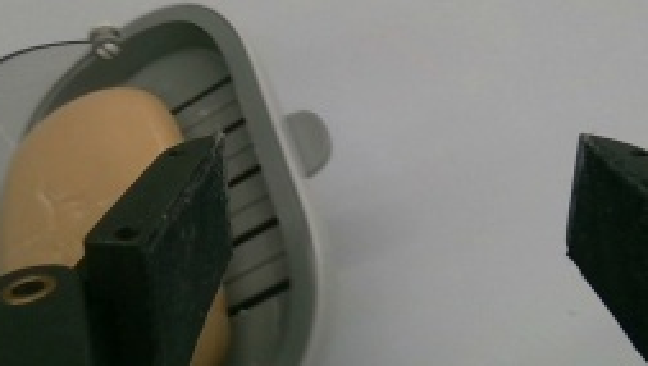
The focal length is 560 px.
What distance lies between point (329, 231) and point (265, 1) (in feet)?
0.384

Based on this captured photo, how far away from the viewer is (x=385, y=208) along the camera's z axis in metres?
0.203

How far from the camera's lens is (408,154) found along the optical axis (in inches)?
8.44

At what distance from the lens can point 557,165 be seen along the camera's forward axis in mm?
213

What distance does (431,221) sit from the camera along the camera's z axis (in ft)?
0.660

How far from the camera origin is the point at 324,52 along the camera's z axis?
9.37 inches

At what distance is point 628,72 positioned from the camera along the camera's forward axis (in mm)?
236

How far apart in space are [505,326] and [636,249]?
0.113 metres

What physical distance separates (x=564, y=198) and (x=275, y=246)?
0.117 metres

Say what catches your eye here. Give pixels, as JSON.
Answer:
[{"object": "grey soap dish", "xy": [293, 257]}]

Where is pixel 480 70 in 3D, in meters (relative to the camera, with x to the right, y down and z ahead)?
(0.067, -0.049, 0.235)

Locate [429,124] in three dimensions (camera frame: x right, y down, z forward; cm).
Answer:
(4.2, -2.4, 22.1)

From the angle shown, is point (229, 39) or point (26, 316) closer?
point (26, 316)

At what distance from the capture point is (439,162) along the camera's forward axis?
0.699 ft

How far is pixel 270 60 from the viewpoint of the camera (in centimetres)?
23.5

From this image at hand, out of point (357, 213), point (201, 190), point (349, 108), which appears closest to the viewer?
point (201, 190)

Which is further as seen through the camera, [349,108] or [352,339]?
[349,108]

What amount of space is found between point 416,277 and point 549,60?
0.120 metres
